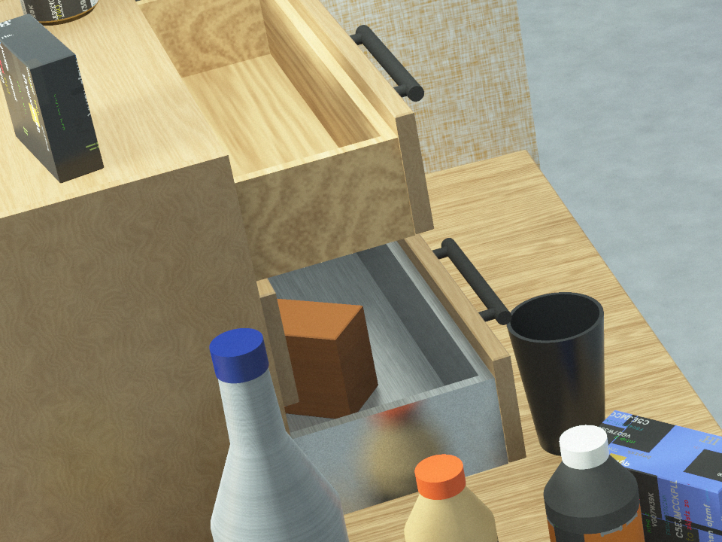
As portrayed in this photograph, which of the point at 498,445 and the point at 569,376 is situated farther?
the point at 569,376

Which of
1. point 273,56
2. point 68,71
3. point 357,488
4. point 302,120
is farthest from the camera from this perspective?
point 273,56

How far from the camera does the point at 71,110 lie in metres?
1.185

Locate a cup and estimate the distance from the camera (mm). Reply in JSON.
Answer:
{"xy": [560, 362], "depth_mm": 1476}

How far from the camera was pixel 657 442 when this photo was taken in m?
1.395

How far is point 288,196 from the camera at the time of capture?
1.230 metres

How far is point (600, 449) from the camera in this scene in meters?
1.302

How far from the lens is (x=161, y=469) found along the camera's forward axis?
1.269m

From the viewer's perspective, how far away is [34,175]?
1216mm

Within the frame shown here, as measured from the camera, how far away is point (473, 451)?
1.344 metres

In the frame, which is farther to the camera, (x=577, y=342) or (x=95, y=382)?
(x=577, y=342)

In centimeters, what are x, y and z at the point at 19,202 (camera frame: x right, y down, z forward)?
(-19.4, -3.9, 118.7)

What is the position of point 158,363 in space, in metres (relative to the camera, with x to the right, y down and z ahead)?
(-0.120, 0.055, 1.238)

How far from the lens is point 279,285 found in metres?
1.615

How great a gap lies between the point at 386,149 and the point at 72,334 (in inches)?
8.43

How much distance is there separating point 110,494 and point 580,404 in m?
0.389

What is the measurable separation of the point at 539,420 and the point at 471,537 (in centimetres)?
25.0

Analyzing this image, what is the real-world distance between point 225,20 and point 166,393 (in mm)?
381

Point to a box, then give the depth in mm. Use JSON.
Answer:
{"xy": [47, 99], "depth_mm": 1176}
